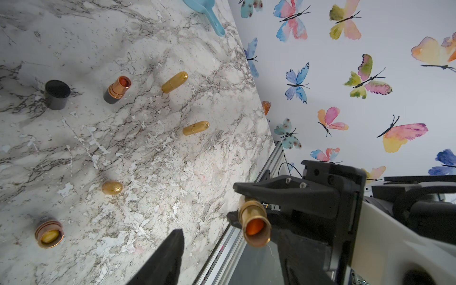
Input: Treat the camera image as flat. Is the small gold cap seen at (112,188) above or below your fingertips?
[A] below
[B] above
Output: [B]
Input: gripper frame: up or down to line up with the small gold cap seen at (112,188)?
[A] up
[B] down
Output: [B]
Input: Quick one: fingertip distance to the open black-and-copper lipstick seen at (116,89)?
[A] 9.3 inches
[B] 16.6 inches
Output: [A]
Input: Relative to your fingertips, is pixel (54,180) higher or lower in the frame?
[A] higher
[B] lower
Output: [A]
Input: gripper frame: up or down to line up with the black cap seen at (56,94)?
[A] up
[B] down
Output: [A]
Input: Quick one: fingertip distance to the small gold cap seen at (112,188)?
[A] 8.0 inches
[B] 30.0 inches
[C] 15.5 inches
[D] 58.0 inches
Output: [A]
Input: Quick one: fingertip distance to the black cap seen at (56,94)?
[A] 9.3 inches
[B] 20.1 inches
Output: [A]
